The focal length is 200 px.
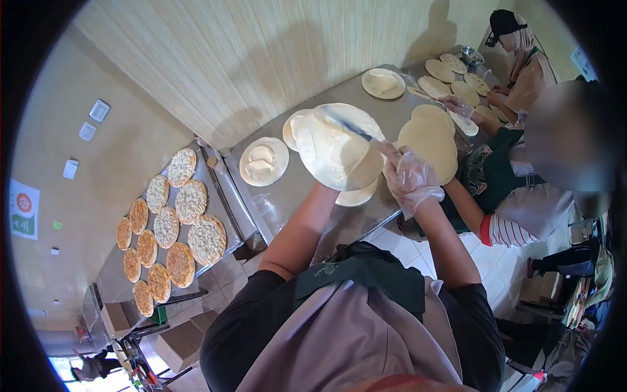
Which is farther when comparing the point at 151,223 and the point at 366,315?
the point at 151,223

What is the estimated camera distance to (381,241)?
1.352 m

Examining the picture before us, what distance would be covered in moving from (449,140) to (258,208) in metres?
0.683

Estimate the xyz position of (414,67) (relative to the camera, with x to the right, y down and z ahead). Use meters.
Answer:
(0.604, -0.863, 0.920)

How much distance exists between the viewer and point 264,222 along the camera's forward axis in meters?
0.704

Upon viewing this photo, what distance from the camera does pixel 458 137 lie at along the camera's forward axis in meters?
0.650

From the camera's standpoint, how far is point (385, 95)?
0.727m

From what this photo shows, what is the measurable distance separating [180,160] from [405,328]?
1025 mm

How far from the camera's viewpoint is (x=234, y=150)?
0.770 meters

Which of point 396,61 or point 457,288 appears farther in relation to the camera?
point 396,61

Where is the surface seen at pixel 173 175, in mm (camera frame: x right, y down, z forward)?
(-693, -146, 777)

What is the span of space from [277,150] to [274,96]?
0.720ft

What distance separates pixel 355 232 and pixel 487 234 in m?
0.617

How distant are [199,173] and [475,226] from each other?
3.445ft

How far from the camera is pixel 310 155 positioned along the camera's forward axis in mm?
359

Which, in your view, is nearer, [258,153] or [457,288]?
[457,288]

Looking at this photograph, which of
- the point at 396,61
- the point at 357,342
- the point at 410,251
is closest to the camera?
the point at 357,342

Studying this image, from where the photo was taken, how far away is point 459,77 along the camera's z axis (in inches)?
31.40

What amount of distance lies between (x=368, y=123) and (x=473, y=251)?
139.6cm

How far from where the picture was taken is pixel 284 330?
0.163 m

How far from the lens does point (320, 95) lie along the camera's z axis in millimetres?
798

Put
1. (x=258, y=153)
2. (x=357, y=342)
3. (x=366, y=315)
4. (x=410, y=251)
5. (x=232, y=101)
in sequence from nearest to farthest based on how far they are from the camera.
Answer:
(x=357, y=342), (x=366, y=315), (x=232, y=101), (x=258, y=153), (x=410, y=251)

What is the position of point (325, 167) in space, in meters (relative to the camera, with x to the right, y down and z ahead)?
(0.015, -0.072, 0.367)
